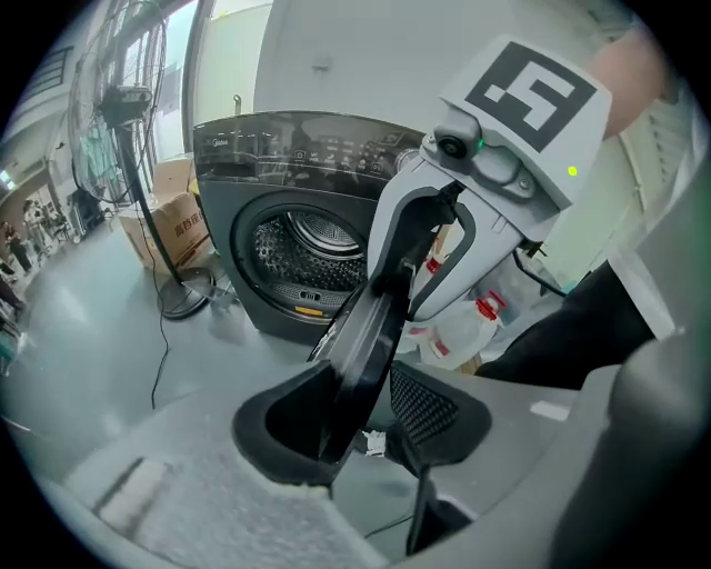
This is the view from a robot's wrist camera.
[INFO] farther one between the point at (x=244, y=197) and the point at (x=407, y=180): the point at (x=244, y=197)
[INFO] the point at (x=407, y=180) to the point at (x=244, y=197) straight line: 36 centimeters
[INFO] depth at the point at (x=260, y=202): 32 centimeters
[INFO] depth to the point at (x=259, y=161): 25 centimeters
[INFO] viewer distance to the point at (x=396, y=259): 14 centimeters
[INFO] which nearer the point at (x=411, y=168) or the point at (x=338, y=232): the point at (x=411, y=168)
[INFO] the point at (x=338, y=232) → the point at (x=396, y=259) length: 48 centimeters
